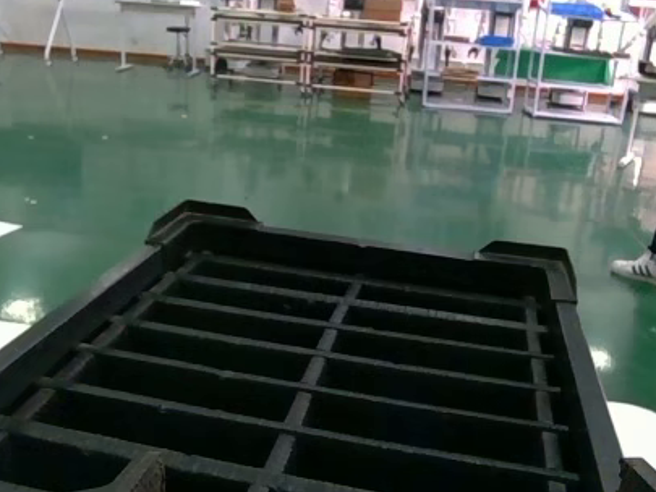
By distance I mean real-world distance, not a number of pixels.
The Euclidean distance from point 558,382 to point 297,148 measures 4.17 metres.
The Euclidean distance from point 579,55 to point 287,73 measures 2.82 metres.
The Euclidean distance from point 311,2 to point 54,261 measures 4.65 metres.
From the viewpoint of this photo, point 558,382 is 0.41 metres away.
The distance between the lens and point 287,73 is 6.37 metres.
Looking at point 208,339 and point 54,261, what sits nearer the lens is point 208,339.
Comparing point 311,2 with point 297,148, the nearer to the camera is point 297,148.
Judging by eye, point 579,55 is 5.65 metres from the camera.
